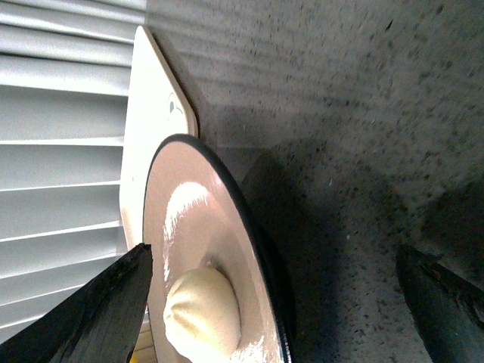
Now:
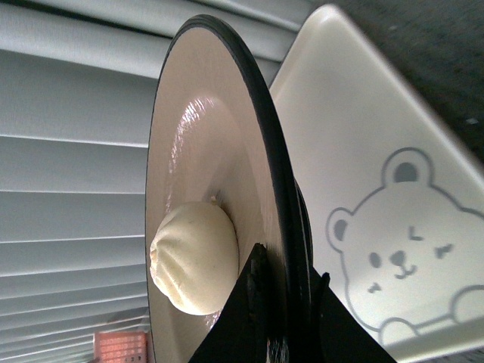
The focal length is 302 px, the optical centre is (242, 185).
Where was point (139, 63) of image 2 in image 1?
[35, 78]
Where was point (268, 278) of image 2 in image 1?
on the gripper
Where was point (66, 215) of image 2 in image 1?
[3, 216]
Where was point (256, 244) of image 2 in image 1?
on the gripper
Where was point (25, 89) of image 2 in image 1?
out of view
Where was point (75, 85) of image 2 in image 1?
out of view
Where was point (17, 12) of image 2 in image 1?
out of view
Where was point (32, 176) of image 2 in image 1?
out of view
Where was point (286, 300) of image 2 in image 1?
on the gripper
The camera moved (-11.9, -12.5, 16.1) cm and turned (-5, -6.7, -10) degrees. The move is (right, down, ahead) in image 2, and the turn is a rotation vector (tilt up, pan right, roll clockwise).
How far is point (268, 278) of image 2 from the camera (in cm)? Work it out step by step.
Same point in image 1: it moves with the camera, so can't triangulate
Depth by eye: about 7.9 cm
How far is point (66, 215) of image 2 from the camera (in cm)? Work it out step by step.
Same point in image 1: (3, 216)
Lens distortion: small
Without the rotation = (3, 216) rotated by (5, 6.7, 10) degrees = (56, 153)
Parallax in y = 153 - 215 = -62 px
Pixels from centre = 153 - 185 = -32 px
Depth = (focal length * move down - pixels from centre * move ahead) / parallax = (302 * (-12.5) - (-32) * 16.1) / (-62) = (-3775 - (-515.2)) / (-62) = -3259.8 / (-62) = 52.6 cm
